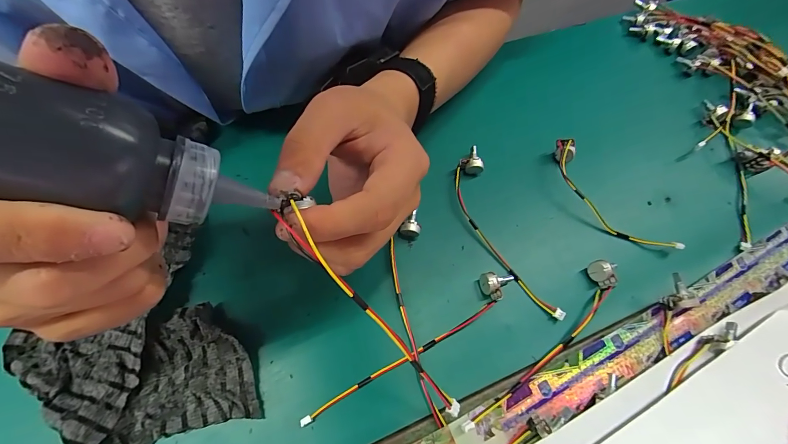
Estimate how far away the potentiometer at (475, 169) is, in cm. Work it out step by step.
Endpoints: (470, 148), (562, 320)
Actual span ≈ 16.1 cm
Span in the image = √((562 − 470)² + (320 − 148)²) = 195 px
Focal length ≈ 350 px
Depth = focal length × actual span ÷ span in the image = 350 × 16.1 ÷ 195 = 28.9 cm
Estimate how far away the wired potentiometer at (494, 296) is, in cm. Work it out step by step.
Endpoints: (301, 426), (493, 273)
Actual span ≈ 17.1 cm
Span in the image = √((493 − 301)² + (426 − 273)²) = 246 px
Depth = focal length × actual span ÷ span in the image = 350 × 17.1 ÷ 246 = 24.3 cm
